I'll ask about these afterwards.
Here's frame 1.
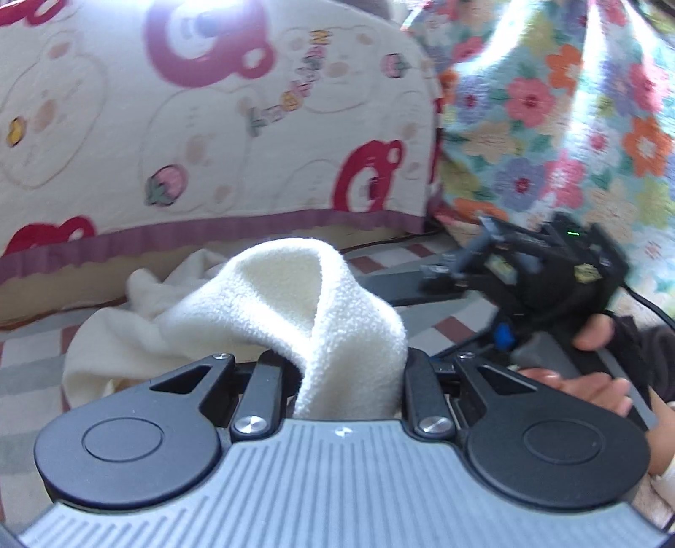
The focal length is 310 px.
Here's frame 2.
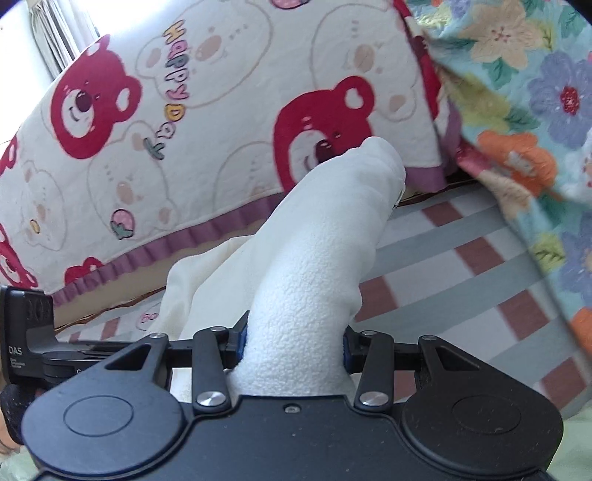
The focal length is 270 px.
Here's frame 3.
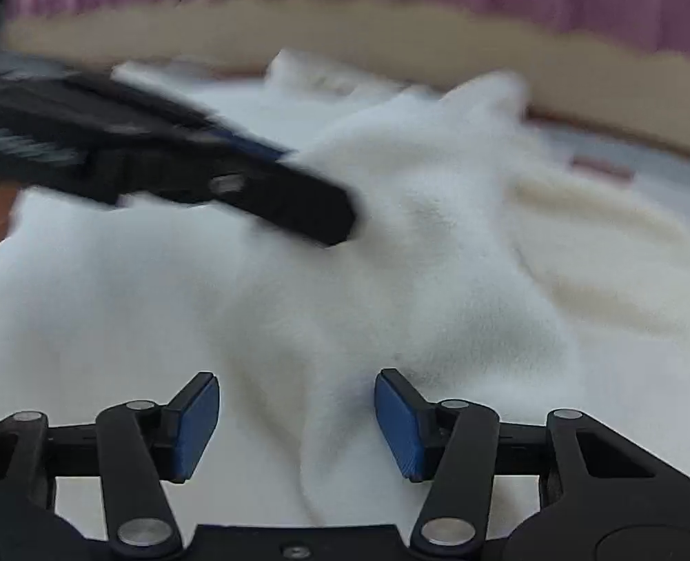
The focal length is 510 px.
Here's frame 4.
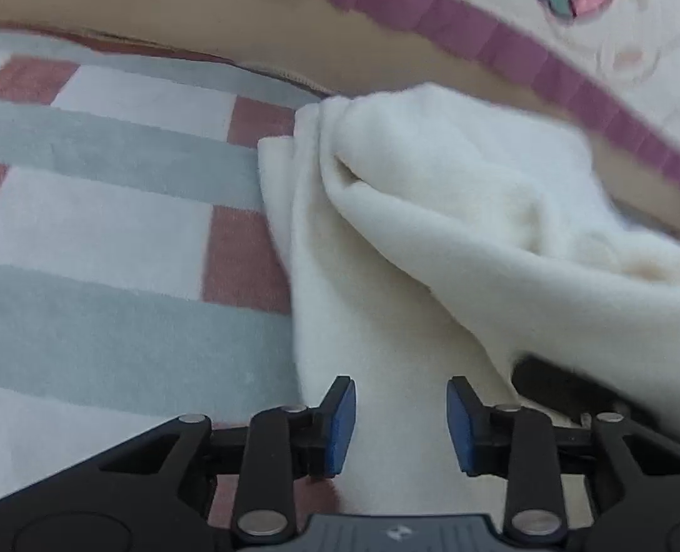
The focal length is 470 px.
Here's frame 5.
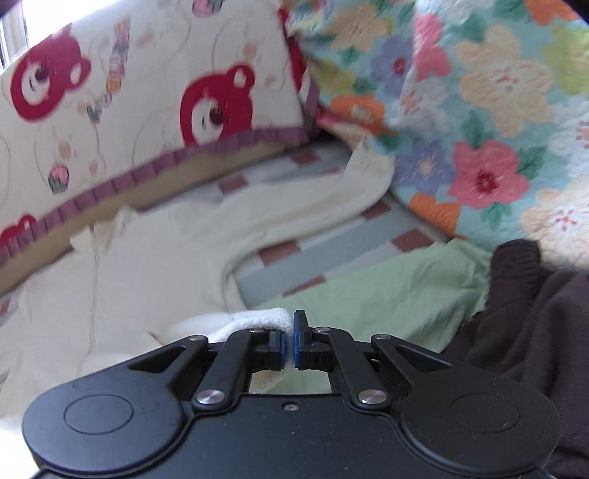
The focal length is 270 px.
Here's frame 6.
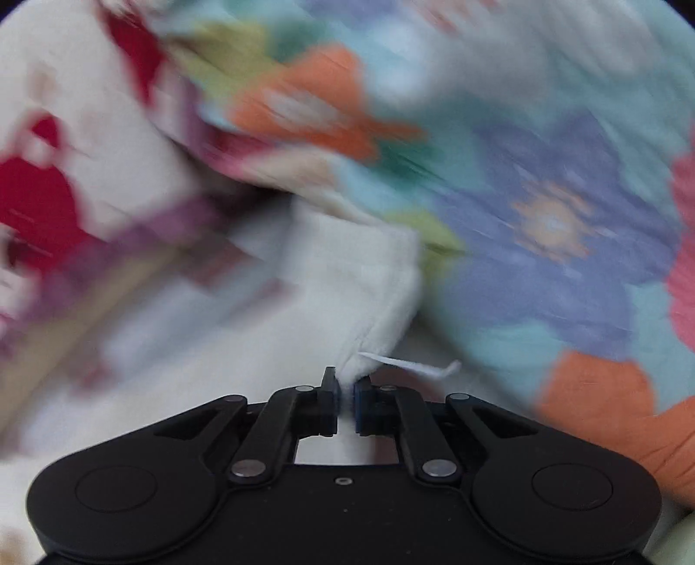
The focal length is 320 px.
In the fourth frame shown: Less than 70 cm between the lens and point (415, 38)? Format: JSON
{"answer": true}
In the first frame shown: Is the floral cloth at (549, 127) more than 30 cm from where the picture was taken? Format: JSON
{"answer": true}
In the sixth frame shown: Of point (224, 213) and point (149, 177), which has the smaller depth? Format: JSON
{"answer": "point (149, 177)"}
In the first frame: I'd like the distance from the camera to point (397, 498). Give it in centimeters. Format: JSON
{"answer_cm": 4.3}
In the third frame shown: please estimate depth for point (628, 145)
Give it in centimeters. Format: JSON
{"answer_cm": 32.0}
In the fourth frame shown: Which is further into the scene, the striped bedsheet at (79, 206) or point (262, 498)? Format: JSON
{"answer": "striped bedsheet at (79, 206)"}
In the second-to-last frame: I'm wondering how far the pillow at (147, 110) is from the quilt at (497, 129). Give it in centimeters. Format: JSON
{"answer_cm": 70.5}
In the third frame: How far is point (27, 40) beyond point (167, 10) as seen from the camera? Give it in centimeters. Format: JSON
{"answer_cm": 17.4}
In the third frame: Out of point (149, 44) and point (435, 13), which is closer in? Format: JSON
{"answer": "point (435, 13)"}
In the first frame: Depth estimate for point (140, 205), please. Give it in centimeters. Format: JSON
{"answer_cm": 42.3}
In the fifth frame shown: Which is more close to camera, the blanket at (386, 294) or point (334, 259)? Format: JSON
{"answer": "blanket at (386, 294)"}
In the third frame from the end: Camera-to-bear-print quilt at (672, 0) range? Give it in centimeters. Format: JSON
{"answer_cm": 29.6}
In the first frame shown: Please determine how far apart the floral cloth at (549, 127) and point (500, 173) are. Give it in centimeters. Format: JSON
{"answer_cm": 20.7}
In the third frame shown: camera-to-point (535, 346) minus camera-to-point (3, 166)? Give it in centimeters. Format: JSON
{"answer_cm": 5.0}
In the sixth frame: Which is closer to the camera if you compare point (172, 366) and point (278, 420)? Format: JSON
{"answer": "point (278, 420)"}
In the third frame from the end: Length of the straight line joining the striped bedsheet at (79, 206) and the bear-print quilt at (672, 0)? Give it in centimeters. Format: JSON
{"answer_cm": 51.8}
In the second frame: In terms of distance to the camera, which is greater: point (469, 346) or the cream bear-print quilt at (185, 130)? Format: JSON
{"answer": "cream bear-print quilt at (185, 130)"}
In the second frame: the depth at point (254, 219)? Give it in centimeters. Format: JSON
{"answer_cm": 53.4}
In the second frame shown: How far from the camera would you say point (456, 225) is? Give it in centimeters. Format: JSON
{"answer_cm": 43.9}
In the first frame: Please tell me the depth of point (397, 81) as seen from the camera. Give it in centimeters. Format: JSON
{"answer_cm": 65.2}
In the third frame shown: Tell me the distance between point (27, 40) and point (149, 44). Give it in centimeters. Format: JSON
{"answer_cm": 32.2}
